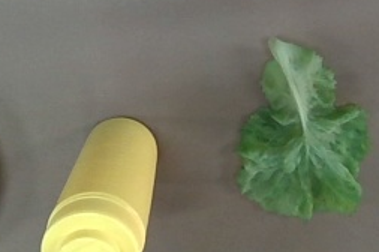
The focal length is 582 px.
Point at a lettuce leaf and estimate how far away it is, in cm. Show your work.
Position in the image: (303, 141)
Edge pixels: (246, 120), (369, 145)
Size in the image = √((369 - 246)² + (145 - 120)²) = 126 px
Actual size ≈ 11.3 cm
Depth = focal length · actual size / size in the image = 582 · 11.3 / 126 = 52.2 cm
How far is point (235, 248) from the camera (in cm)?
54.6
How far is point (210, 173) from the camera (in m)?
0.524
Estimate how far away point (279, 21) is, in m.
0.484
